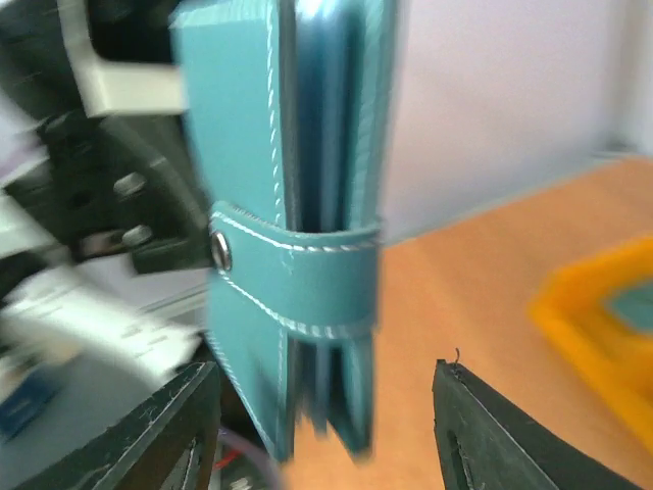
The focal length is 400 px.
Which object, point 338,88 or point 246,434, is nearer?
point 338,88

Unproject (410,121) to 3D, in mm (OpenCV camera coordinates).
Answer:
(144, -199, 664)

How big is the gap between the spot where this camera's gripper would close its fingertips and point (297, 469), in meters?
0.44

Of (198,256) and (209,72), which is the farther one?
(198,256)

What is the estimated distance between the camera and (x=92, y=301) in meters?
0.45

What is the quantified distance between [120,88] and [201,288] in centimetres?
65.8

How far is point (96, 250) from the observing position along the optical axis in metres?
0.18

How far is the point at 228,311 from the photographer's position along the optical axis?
4.40 inches

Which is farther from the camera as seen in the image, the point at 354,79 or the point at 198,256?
the point at 198,256

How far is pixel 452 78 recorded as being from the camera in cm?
63.4

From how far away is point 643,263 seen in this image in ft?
1.54

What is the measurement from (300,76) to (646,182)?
30.53 inches

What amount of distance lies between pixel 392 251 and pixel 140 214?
0.58 m

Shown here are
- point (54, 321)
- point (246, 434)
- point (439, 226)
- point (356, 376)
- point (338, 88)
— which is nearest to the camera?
point (338, 88)

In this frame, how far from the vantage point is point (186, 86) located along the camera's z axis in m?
0.11

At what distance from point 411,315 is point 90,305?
415 mm

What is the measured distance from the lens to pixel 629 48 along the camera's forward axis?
0.65 m

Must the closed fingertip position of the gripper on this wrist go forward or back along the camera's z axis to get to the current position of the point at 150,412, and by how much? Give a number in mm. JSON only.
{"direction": "back", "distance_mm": 28}

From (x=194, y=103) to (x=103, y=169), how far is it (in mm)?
84

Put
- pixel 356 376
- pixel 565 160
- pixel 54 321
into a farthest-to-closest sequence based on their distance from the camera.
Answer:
pixel 565 160 > pixel 54 321 > pixel 356 376

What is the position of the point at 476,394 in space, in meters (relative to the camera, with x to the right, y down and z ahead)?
(0.028, 0.028, 0.073)

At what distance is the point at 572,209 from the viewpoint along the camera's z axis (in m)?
0.64

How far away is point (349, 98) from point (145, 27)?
134 mm

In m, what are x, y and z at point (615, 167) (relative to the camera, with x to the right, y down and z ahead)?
(0.503, -0.128, 0.683)

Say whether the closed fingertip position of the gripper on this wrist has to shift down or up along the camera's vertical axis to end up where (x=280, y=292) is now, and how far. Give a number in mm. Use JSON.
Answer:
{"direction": "up", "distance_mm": 24}

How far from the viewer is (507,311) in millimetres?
538

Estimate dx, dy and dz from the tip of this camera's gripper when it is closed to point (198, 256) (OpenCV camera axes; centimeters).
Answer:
(-4.1, -2.9, 3.4)
